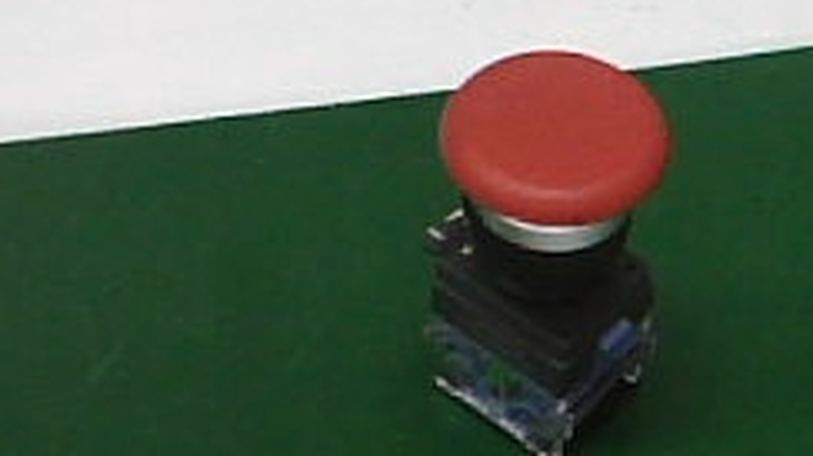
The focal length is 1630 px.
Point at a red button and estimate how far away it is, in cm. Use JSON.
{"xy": [558, 141], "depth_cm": 26.6}
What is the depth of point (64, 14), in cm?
48.0
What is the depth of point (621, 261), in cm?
29.4
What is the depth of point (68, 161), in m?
0.358
